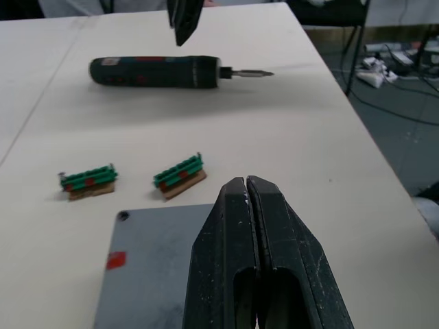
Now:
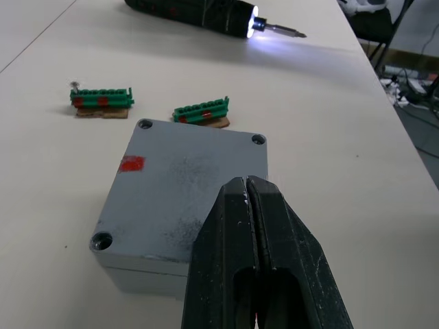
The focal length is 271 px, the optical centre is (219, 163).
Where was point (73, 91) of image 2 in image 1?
[62, 179]
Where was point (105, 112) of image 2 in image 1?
[94, 190]
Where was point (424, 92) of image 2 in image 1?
[411, 62]
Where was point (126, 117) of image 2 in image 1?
[113, 190]
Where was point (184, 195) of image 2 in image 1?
[162, 282]
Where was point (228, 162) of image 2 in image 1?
hidden
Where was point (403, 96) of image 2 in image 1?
[391, 71]
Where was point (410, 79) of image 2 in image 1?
[394, 52]
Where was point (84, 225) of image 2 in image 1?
[91, 308]
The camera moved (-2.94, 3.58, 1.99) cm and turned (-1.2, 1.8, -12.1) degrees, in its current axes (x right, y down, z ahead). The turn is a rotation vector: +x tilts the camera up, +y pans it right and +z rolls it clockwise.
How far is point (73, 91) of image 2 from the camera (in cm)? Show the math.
In image 1: (62, 179)
Lens distortion: small
Without the rotation = (62, 179) rotated by (1.2, -1.8, 12.1) degrees = (51, 139)
Disparity in y = 139 - 91 = 48 px
Pixels from centre = 139 - 163 = -24 px
Depth = (focal length · move down - pixels from centre · move ahead) / disparity = (271 · 3.58 - (-24) · 1.99) / 48 = (970.18 - (-47.76)) / 48 = 1017.94 / 48 = 21.2 cm
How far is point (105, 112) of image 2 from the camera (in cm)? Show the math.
In image 1: (94, 190)
Lens distortion: small
Without the rotation = (94, 190) rotated by (1.2, -1.8, 12.1) degrees = (81, 157)
Disparity in y = 157 - 112 = 45 px
Pixels from centre = 157 - 163 = -6 px
Depth = (focal length · move down - pixels from centre · move ahead) / disparity = (271 · 3.58 - (-6) · 1.99) / 45 = (970.18 - (-11.94)) / 45 = 982.12 / 45 = 21.8 cm
